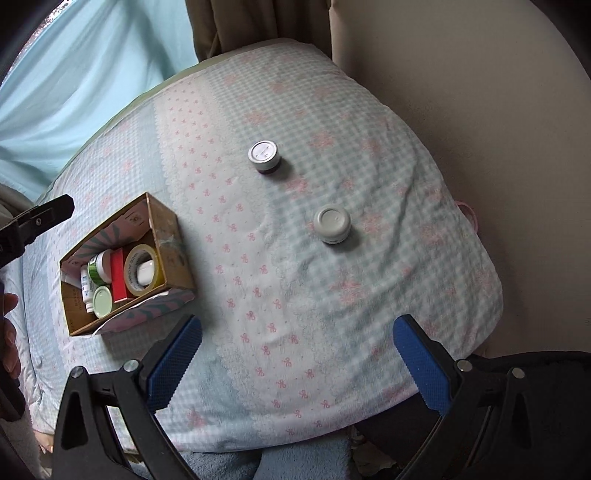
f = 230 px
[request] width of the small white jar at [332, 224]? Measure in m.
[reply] 0.055m
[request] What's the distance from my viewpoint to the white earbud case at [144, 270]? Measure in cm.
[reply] 35.7cm
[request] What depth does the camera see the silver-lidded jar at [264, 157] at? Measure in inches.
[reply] 14.4in
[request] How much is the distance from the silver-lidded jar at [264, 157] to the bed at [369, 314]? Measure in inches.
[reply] 12.2in
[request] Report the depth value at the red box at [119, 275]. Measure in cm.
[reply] 33.7cm
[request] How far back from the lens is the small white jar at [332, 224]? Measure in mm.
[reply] 321mm
